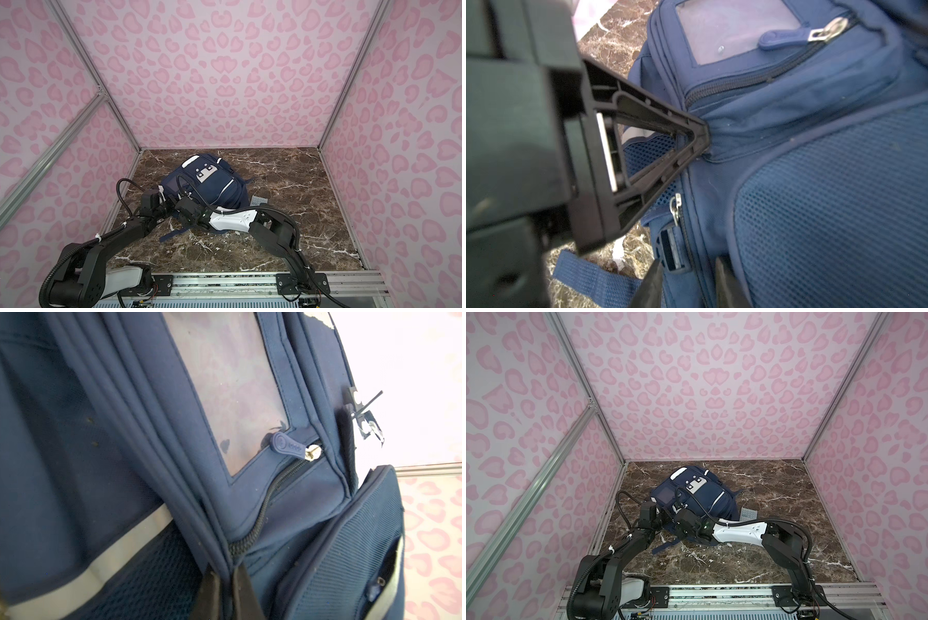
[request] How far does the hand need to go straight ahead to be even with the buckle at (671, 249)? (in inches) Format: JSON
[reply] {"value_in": 0.8}
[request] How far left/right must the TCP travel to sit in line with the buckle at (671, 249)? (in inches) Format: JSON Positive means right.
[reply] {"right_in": -0.4}
